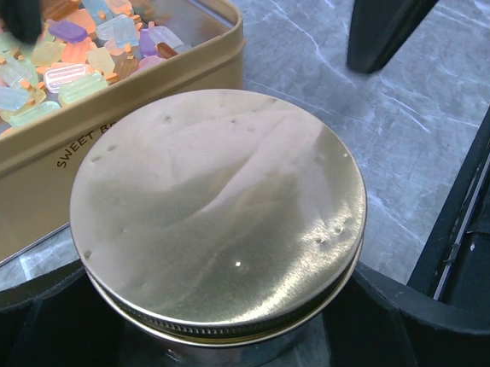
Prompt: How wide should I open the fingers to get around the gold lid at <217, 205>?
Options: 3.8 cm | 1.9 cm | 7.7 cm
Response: 7.7 cm

